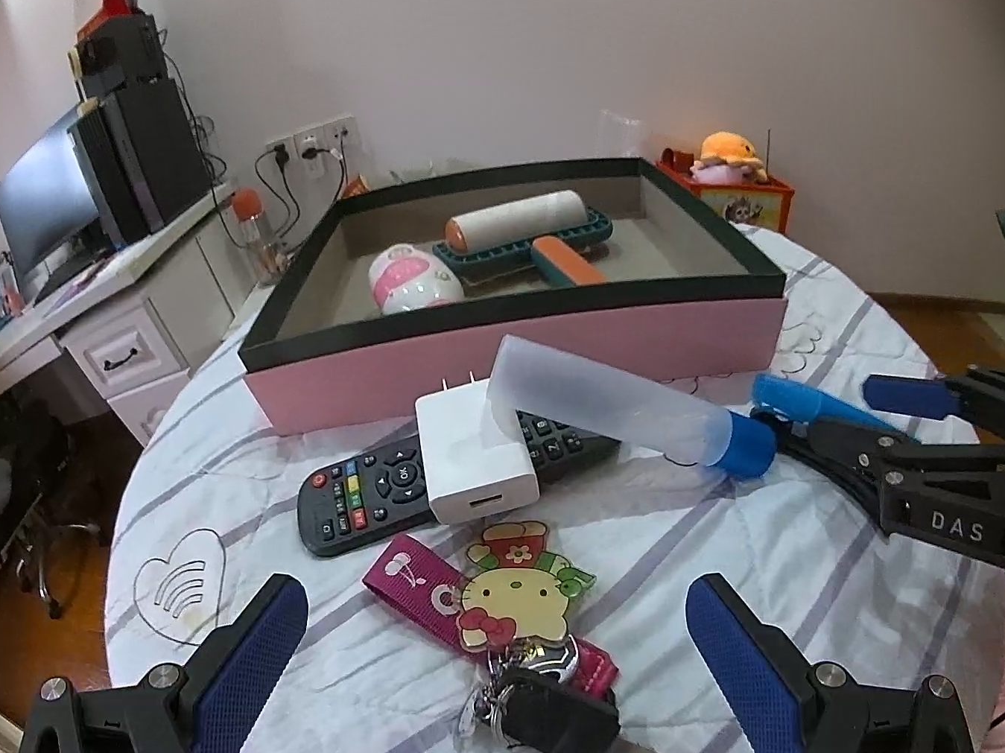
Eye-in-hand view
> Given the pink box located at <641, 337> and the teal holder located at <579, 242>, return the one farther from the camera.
The teal holder.
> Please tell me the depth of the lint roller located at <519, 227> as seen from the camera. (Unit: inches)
11.6 in.
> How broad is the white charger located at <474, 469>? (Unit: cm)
3.4 cm.
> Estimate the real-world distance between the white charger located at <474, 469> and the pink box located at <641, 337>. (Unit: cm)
10.5 cm.
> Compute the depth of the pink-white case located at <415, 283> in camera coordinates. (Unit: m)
0.239 m.
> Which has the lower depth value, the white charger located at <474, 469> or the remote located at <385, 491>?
The white charger.
